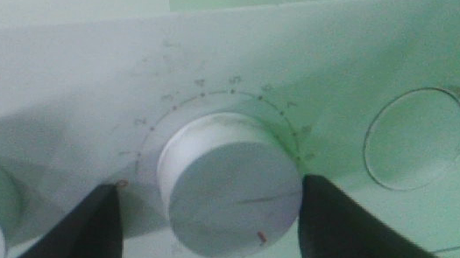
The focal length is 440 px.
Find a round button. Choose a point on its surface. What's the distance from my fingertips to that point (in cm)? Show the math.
Where the fingertips would meet: at (199, 212), depth ≈ 12.0 cm
Round button: at (414, 136), depth ≈ 13.2 cm
Ahead = object depth - fingertip depth = 13.2 - 12.0 = 1.2 cm
Right of the fingertips ≈ 6.4 cm
Down from the fingertips ≈ -2.0 cm
Straight-line distance = √(ahead² + right² + down²) = √(1.2² + 6.4² + (-2.0)²) = 6.8 cm
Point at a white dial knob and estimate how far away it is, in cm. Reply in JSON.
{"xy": [229, 185], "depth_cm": 11.0}
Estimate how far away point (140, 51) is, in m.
0.11
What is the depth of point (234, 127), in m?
0.11
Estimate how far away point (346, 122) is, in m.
0.13
